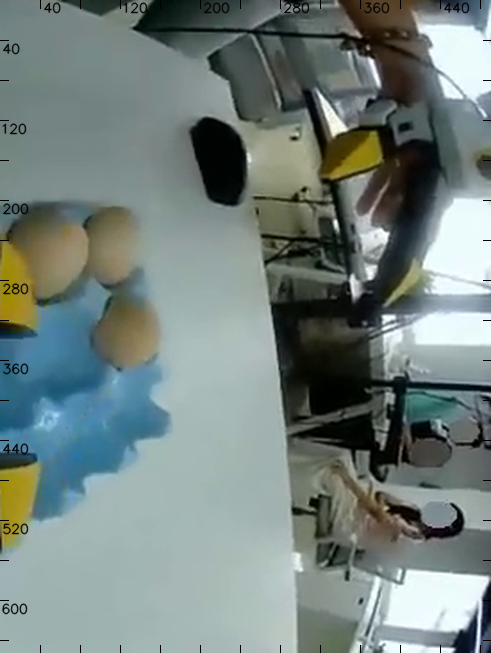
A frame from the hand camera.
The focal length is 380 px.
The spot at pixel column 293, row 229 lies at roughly 2846 mm from the camera.
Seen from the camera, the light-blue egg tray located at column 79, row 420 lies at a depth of 181 mm.
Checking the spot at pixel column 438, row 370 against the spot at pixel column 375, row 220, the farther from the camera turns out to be the spot at pixel column 438, row 370.
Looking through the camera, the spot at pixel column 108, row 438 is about 197 mm away.
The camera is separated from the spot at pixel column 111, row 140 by 245 mm.
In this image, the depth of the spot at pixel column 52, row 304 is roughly 159 mm.
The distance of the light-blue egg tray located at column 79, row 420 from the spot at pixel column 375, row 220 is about 264 mm.
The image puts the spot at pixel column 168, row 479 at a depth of 280 mm.
